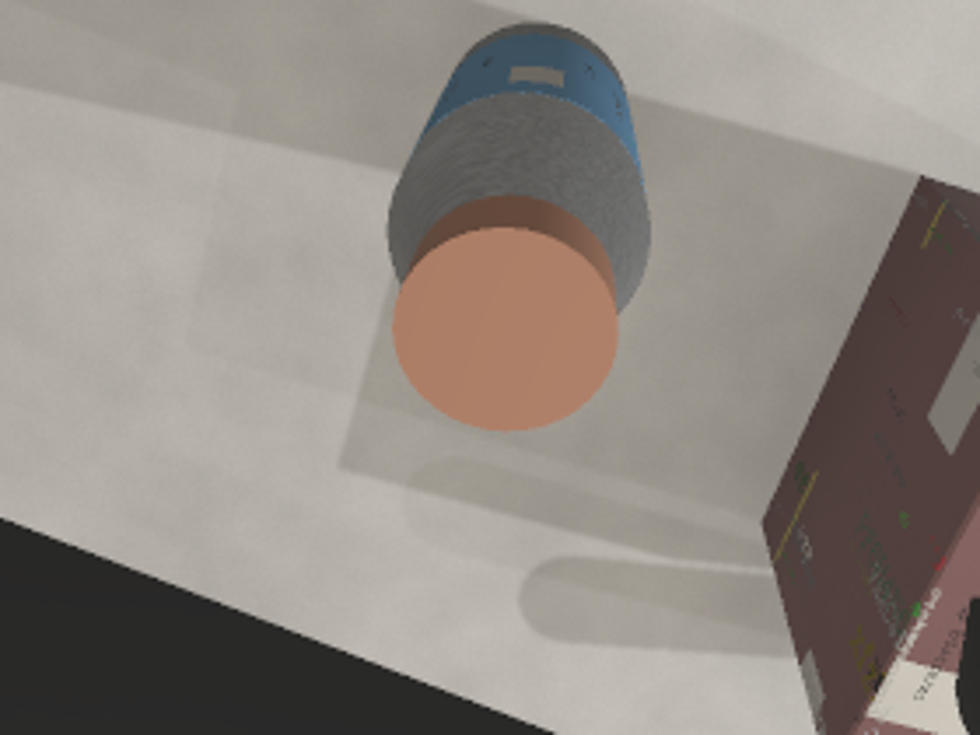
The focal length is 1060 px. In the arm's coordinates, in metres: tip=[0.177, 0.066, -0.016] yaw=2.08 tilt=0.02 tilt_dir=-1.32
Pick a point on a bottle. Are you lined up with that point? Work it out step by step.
Bottle: at (516, 236)
Where the gripper would land: (485, 356)
Error right in the image ≈ 0.004 m
Error up in the image ≈ 0.017 m
Image right, in the arm's axes = (cos(yaw), sin(yaw)) = (cos(2.08), sin(2.08)) = (-0.487, 0.873)
Image up, in the arm's axes = (-sin(yaw), cos(yaw)) = (-0.873, -0.487)
Move = error right × image right + error up × image up = 0.004 × (-0.487, 0.873) + 0.017 × (-0.873, -0.487) = (-0.017, -0.005) m
Goal = tip + move = (0.177, 0.066) + (-0.017, -0.005) = (0.160, 0.061) m
Distance to move = √((-0.017)² + (-0.005)²) = 0.018 m
Lined up (within 0.02 m)? 0.018 < 0.02, so yes
